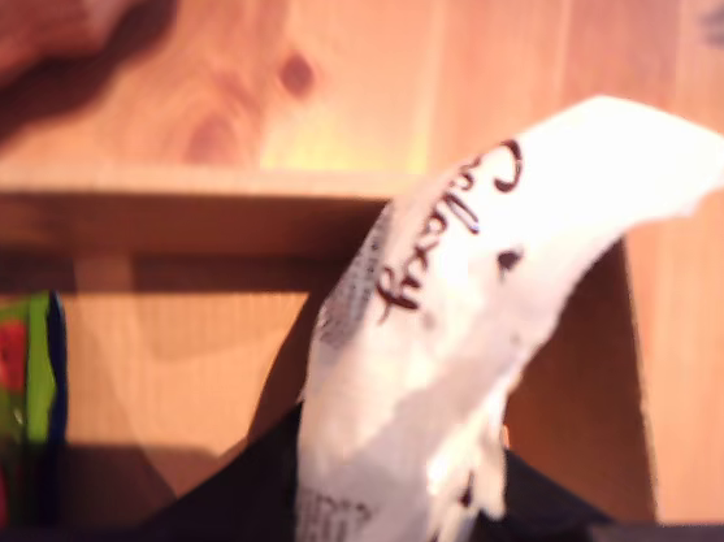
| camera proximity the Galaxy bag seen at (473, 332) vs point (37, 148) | The Galaxy bag seen at (473, 332) |
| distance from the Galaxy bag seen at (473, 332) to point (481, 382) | 0.7cm |
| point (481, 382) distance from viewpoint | 8.2cm |
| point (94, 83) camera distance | 16.5cm |
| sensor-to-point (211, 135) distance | 17.2cm |
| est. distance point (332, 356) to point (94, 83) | 12.1cm |
